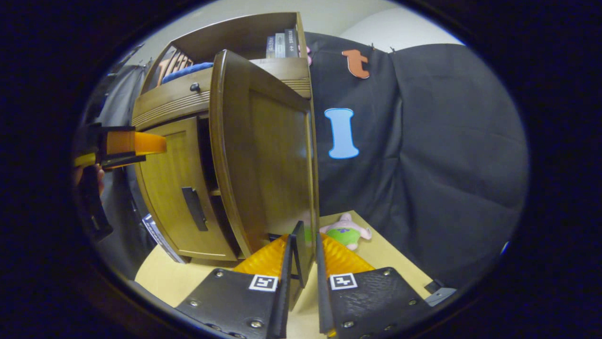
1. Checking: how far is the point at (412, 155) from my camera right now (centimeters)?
approx. 72 cm
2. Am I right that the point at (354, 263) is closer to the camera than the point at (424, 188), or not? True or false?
true
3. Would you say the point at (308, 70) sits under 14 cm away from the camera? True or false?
false
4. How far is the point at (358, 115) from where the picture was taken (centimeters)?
approx. 72 cm
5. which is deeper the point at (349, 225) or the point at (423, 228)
the point at (423, 228)
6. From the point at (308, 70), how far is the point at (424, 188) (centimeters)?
approx. 87 cm
